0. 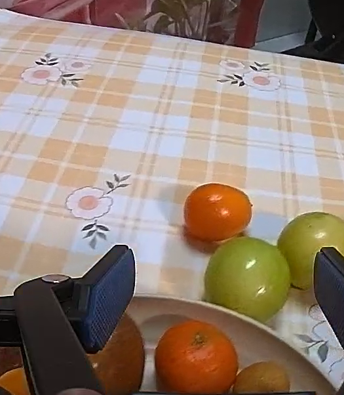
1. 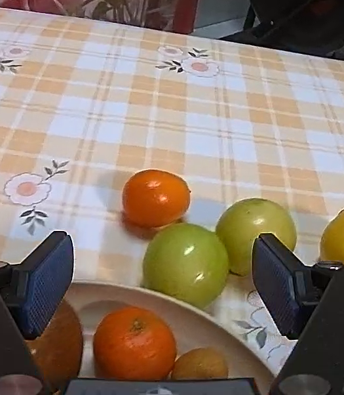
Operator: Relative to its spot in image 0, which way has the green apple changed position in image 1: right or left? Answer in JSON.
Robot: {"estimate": "left"}
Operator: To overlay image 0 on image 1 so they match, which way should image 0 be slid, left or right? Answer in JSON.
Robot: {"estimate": "left"}
